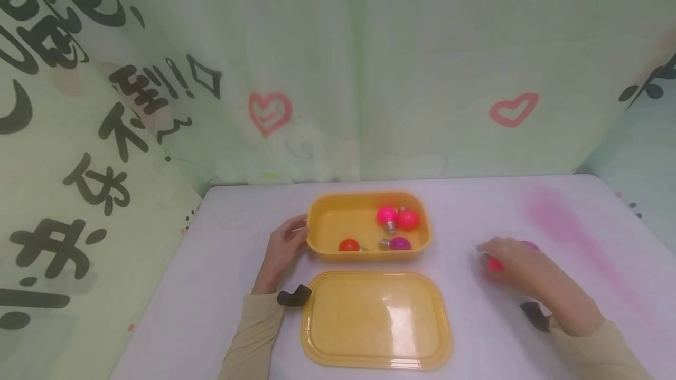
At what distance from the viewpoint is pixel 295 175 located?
2.270ft

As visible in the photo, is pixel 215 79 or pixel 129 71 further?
pixel 129 71

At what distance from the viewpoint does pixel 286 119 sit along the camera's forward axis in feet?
1.901

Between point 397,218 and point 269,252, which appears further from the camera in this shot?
point 397,218

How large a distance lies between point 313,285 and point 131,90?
563 millimetres

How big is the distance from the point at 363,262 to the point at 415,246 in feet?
0.368

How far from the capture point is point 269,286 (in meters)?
0.440

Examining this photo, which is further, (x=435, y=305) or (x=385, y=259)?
(x=385, y=259)

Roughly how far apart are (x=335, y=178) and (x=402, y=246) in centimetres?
27.2

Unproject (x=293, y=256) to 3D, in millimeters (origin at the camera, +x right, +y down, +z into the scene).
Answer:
(-67, 140, 487)

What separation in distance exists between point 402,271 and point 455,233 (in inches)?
6.11

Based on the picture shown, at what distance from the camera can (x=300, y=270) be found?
52.4 cm

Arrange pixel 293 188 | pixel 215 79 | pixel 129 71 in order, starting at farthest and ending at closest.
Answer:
pixel 293 188
pixel 129 71
pixel 215 79

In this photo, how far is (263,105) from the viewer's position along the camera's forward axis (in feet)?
1.814

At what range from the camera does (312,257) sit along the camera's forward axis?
0.548 meters

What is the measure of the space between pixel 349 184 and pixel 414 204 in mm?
178

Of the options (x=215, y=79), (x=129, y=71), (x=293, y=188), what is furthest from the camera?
(x=293, y=188)

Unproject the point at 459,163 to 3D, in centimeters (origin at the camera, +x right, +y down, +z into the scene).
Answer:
(31.9, -7.0, 62.9)

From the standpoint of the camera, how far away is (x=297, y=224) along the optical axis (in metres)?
0.528

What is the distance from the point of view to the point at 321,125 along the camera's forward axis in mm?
573

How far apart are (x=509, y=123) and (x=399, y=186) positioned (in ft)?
0.891

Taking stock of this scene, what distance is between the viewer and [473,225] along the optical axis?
563 mm

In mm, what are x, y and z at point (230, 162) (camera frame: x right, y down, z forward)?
(-259, -78, 678)
